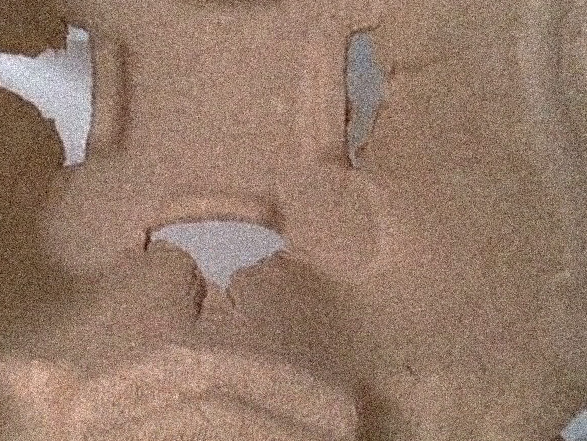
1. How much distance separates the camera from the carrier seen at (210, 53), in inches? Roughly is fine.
5
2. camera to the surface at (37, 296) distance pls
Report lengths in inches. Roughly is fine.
4
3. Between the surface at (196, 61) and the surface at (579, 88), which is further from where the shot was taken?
surface at (196, 61)
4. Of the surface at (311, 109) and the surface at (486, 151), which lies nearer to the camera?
surface at (486, 151)
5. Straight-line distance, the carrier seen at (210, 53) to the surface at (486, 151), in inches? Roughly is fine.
2
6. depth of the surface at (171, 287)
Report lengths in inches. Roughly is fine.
4
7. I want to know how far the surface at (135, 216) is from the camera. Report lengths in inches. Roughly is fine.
5
